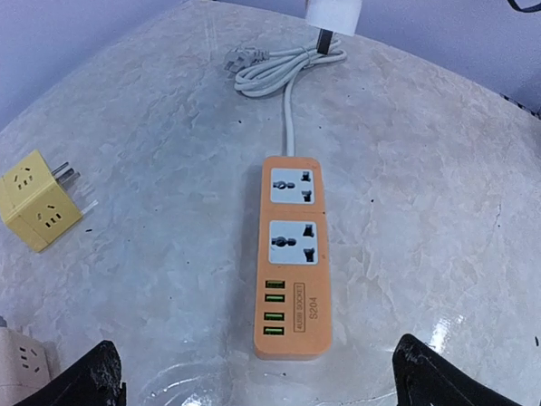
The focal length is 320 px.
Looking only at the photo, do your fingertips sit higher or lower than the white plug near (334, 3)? In the photo, the fingertips appear lower than the white plug near (334, 3).
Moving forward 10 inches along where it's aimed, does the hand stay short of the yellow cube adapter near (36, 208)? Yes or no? no
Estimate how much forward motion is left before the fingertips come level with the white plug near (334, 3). Approx. 99 millimetres.
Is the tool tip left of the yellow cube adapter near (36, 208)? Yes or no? no
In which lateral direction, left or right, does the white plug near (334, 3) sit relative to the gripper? The answer is right.
